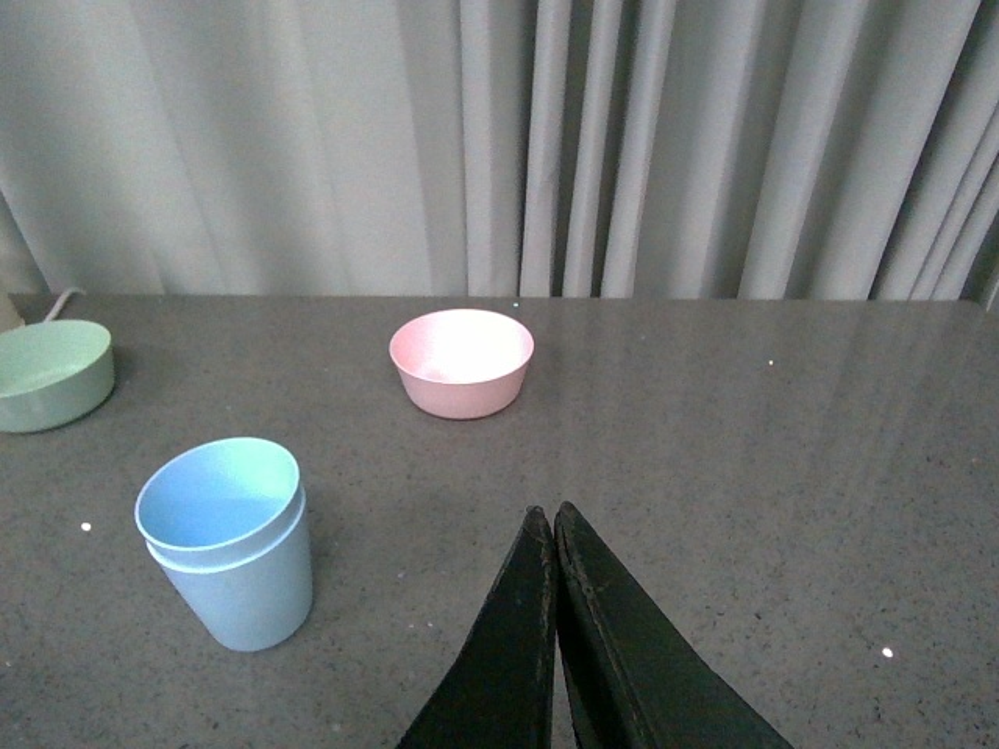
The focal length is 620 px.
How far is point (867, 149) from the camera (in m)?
0.600
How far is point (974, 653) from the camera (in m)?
0.329
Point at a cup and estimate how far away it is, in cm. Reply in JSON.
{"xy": [220, 514], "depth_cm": 34.1}
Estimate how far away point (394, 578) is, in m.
0.369
